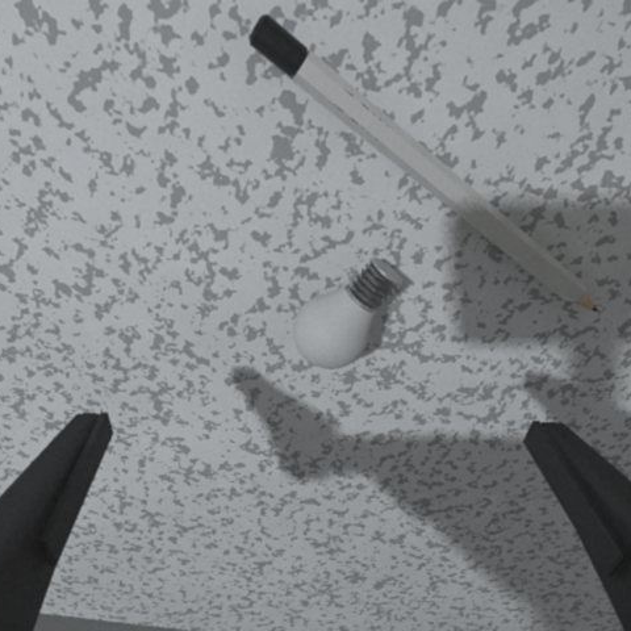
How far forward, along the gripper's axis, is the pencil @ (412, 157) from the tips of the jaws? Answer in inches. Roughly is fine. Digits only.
2
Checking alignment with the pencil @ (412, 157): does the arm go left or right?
right
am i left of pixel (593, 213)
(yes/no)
Yes.
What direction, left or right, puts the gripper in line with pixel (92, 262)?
left
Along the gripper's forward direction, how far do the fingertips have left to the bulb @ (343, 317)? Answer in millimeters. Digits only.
36
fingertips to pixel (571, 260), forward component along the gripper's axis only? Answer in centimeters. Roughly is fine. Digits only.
6
